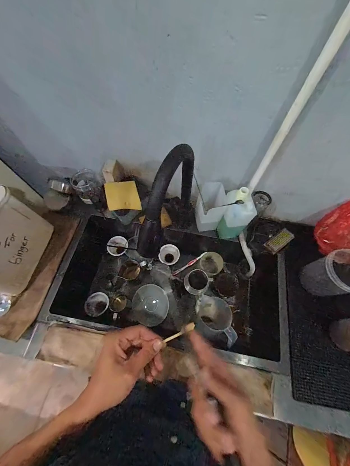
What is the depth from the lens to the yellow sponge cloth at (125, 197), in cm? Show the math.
Edges: (105, 196), (139, 196)
True size parallel to the image plane ~ 10.8 cm
Apparent size = 139 - 105 = 34 px
Focal length ~ 190 px
Depth = focal length * true size / apparent size = 190 * 10.8 / 34 = 60.4 cm
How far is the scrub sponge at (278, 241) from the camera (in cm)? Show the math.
Edges: (267, 251), (290, 232)
True size parallel to the image plane ~ 10.1 cm
Apparent size = sqrt((290 - 267)**2 + (251 - 232)**2) = 30 px
Depth = focal length * true size / apparent size = 190 * 10.1 / 30 = 64.0 cm
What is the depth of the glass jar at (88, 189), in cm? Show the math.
Edges: (88, 169), (88, 204)
True size parallel to the image plane ~ 12.8 cm
Apparent size = 204 - 169 = 35 px
Depth = focal length * true size / apparent size = 190 * 12.8 / 35 = 69.5 cm
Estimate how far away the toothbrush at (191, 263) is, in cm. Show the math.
Edges: (172, 275), (207, 252)
True size parallel to the image plane ~ 17.7 cm
Apparent size = sqrt((207 - 172)**2 + (275 - 252)**2) = 42 px
Depth = focal length * true size / apparent size = 190 * 17.7 / 42 = 80.1 cm
